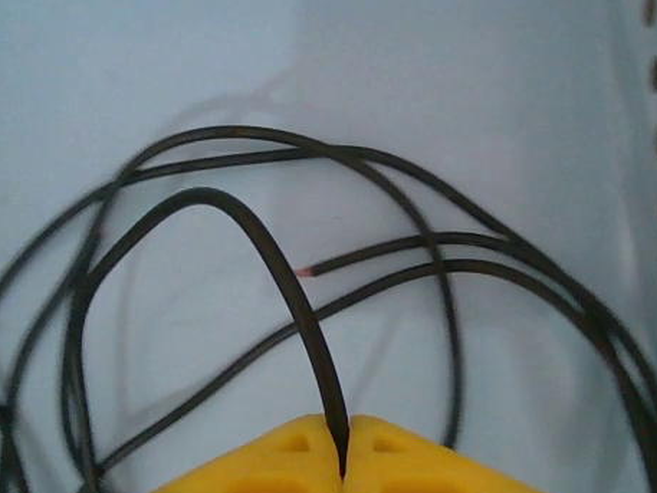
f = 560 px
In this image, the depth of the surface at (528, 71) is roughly 5.5 inches.
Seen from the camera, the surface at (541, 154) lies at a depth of 5.5 inches.
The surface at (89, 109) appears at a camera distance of 6.3 inches.
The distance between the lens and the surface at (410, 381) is 5.7 inches.
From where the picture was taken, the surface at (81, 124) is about 6.3 inches away.
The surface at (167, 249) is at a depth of 6.1 inches.
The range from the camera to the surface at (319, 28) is 5.9 inches.
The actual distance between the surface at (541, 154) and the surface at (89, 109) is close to 4.9 inches.
